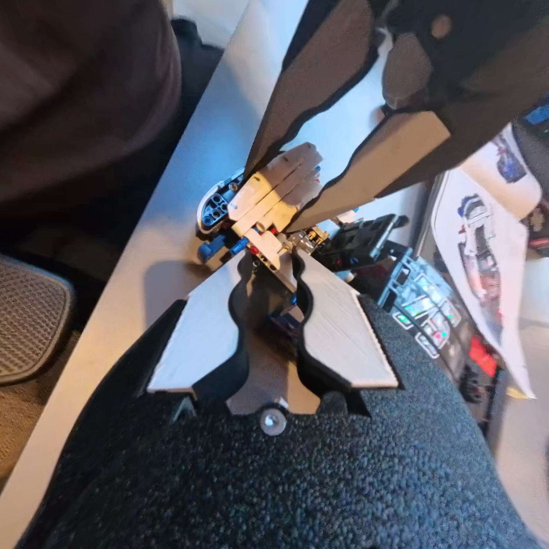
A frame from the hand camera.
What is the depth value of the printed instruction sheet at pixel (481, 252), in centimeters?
approx. 29.9 centimeters

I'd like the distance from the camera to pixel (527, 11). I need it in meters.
approx. 0.077 meters

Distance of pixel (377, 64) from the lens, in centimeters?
approx. 33.6 centimeters

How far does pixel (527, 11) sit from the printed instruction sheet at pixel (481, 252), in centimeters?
approx. 29.5 centimeters

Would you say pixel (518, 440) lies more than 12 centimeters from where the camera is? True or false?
true

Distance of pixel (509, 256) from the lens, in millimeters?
approx. 322 millimeters

